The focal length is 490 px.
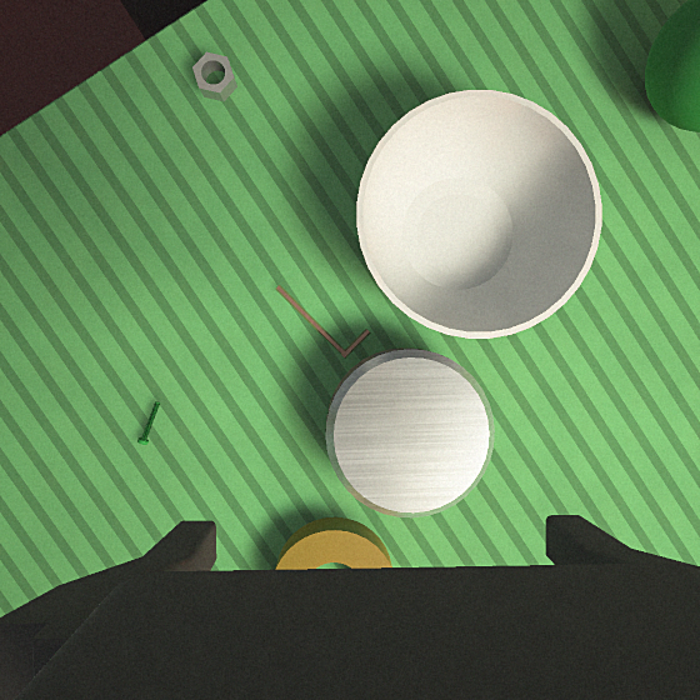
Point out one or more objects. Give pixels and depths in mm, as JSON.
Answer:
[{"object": "can", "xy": [409, 433], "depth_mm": 242}, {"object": "bowl", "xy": [479, 214], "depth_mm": 271}, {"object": "bolt", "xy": [149, 425], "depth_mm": 270}, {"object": "hex key", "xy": [320, 328], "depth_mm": 272}, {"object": "nut", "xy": [208, 68], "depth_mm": 264}]

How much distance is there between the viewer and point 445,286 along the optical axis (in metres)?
0.27

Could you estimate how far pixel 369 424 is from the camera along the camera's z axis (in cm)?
24.2

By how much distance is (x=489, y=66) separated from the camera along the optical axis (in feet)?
0.90

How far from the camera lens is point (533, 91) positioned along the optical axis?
274mm

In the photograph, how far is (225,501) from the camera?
0.906ft

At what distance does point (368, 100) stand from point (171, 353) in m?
0.18

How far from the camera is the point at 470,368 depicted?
0.28 metres

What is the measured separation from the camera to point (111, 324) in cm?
27.2

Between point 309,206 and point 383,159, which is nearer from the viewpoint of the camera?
point 383,159

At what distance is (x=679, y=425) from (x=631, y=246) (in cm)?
10.6

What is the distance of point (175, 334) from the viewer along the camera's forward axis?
0.27 meters

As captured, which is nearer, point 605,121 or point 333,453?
point 333,453

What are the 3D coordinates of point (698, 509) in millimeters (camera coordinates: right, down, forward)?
(200, 92, 283)

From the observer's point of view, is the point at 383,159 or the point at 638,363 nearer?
the point at 383,159

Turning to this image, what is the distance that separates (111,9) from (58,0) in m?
0.10

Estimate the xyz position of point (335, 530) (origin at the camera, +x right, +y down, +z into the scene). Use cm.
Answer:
(-0.8, 9.5, 25.9)

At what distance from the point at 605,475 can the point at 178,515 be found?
0.798 ft
